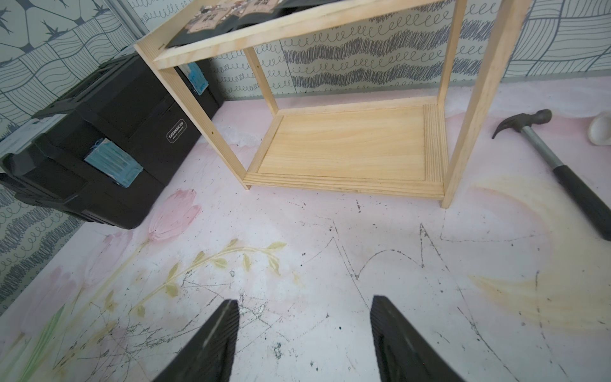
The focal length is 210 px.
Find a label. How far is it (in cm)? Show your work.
Location: (177, 130)
Edges: (168, 140), (184, 121)
Span in the image = √((184 - 168)² + (140 - 121)²) = 25 px
Real span ≈ 5.5 cm
Depth = focal length × real span / span in the image = 210 × 5.5 / 25 = 46.2 cm
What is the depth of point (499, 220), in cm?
23.6
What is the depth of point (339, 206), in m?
0.307
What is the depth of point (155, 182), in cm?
43.1
